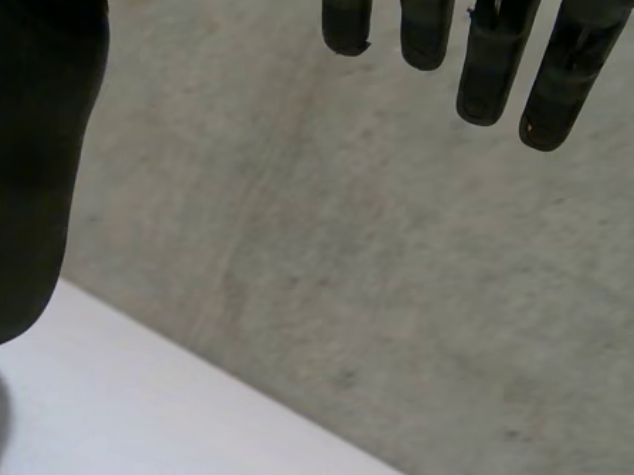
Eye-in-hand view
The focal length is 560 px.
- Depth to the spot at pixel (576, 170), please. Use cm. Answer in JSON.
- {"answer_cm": 61.0}
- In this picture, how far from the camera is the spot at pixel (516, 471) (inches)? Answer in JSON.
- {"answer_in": 25.0}
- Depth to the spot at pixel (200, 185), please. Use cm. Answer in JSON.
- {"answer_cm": 74.1}
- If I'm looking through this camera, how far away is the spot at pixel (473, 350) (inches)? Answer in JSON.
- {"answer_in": 25.5}
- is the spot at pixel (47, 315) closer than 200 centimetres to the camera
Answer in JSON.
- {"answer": true}
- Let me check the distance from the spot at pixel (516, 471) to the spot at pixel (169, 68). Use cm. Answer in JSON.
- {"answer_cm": 66.4}
